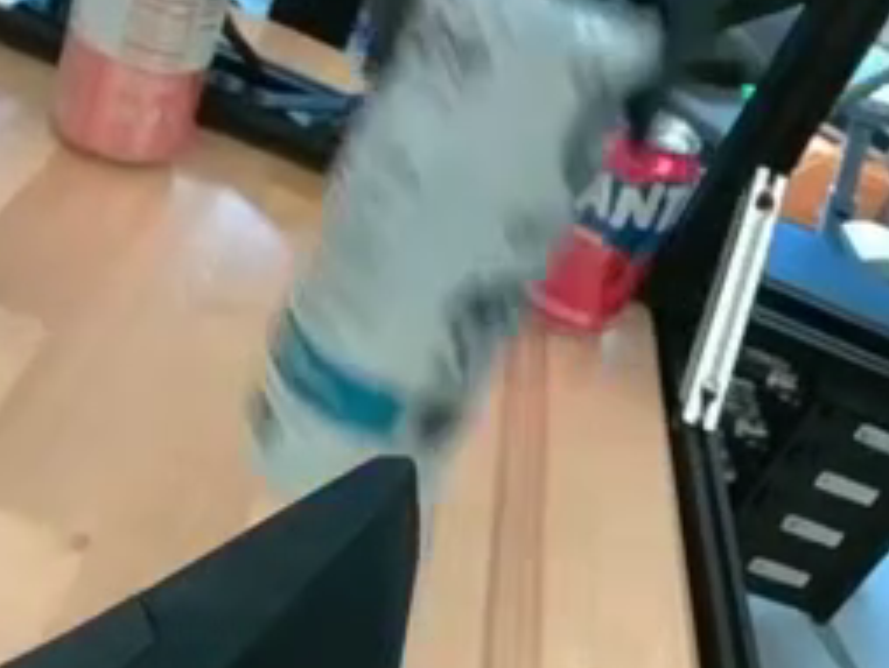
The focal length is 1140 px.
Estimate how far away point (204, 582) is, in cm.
7.7
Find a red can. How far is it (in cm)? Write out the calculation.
Pixel: (638, 194)
Endpoints: (563, 326), (678, 121)
Span in the image = sqrt((678 - 563)^2 + (326 - 121)^2) = 235 px
True span: about 12.5 cm
Depth = focal length * true span / span in the image = 1140 * 12.5 / 235 = 60.6 cm
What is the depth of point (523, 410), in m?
0.547
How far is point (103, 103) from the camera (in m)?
0.530
